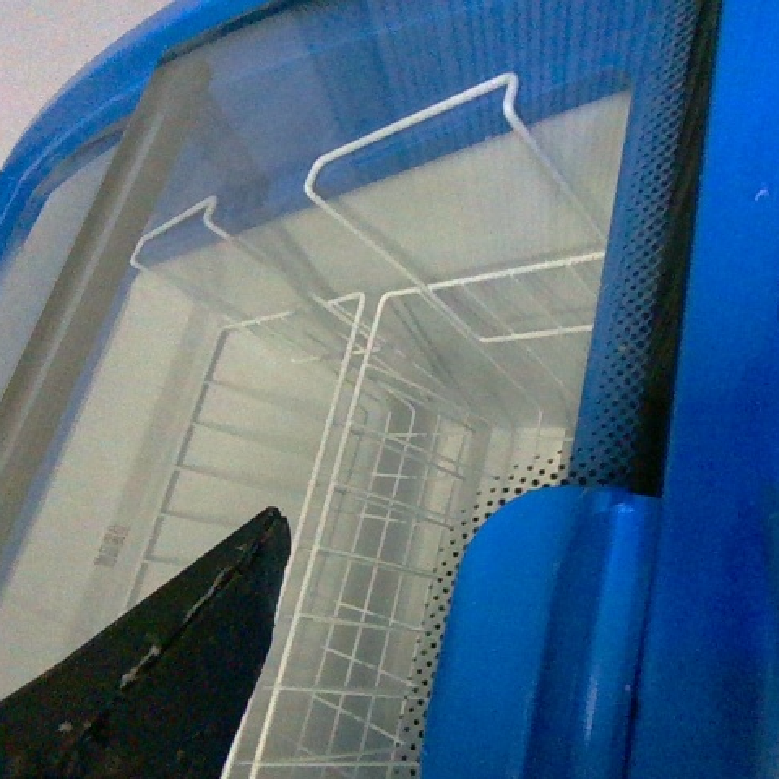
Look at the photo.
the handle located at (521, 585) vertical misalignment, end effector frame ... down: 0.025 meters
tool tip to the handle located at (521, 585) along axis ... 0.014 meters
